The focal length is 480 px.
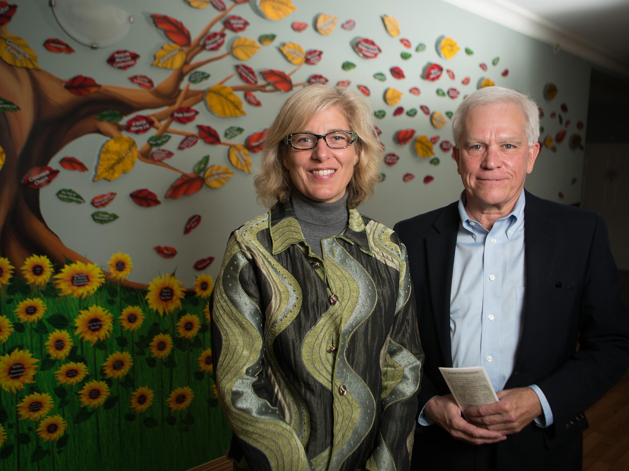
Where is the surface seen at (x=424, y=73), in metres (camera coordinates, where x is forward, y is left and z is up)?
(3.25, -0.75, 1.10)

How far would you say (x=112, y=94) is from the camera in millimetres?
2028

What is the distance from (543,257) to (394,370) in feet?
1.68

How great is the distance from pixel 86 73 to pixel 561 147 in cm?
426

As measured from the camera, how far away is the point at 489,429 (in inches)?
46.6

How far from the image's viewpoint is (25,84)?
184 centimetres

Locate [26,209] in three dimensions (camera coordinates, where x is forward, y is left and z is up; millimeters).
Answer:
(1882, 1106, 101)

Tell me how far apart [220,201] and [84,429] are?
116cm

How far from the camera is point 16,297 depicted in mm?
1883

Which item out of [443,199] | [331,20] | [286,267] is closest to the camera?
[286,267]

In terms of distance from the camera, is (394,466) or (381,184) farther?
(381,184)

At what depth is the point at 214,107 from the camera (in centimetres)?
230

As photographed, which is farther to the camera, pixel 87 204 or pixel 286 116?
pixel 87 204

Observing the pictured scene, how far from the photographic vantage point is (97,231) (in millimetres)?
2051

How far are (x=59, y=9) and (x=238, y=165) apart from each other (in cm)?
96

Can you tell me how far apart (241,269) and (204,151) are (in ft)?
4.48

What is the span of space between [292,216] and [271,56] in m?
1.57

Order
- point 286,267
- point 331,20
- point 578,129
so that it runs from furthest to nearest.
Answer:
1. point 578,129
2. point 331,20
3. point 286,267

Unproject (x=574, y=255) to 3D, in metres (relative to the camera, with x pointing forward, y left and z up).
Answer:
(1.28, -0.71, -0.05)

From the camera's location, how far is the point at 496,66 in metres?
3.76

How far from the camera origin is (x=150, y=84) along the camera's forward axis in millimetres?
2116

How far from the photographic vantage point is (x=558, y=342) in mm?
1274

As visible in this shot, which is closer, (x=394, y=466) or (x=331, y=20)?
(x=394, y=466)
